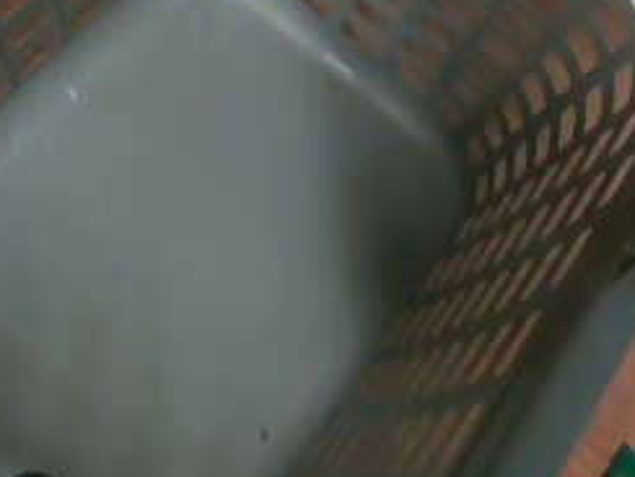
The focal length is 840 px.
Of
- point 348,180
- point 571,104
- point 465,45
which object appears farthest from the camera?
point 348,180

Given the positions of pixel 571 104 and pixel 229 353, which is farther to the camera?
pixel 229 353

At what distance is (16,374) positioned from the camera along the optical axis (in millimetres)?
456

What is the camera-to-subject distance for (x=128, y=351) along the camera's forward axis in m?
0.467

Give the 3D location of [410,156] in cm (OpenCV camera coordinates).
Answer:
(6.0, -5.1, 52.6)

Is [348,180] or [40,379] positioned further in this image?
[348,180]

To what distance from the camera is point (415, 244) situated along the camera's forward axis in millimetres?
509

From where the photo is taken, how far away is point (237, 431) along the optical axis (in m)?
0.464

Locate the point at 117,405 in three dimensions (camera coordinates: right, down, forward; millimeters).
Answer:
(-101, 87, 459)

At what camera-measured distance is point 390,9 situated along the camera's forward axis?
18.51 inches

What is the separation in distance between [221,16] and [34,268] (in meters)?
0.186

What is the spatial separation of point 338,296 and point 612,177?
0.787ft

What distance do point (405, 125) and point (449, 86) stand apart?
47mm

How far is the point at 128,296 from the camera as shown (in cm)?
47.5

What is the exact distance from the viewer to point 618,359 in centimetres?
22.0

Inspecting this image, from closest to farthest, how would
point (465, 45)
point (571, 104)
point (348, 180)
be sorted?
point (571, 104) → point (465, 45) → point (348, 180)

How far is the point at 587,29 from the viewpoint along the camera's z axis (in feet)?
1.156

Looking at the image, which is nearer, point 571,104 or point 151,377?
point 571,104

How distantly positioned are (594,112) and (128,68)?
27.4cm

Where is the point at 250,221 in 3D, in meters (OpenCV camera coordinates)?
(-0.036, -0.010, 0.498)

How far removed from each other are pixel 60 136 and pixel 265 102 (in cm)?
11.6

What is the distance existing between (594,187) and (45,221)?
307 millimetres

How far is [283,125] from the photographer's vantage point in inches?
20.37
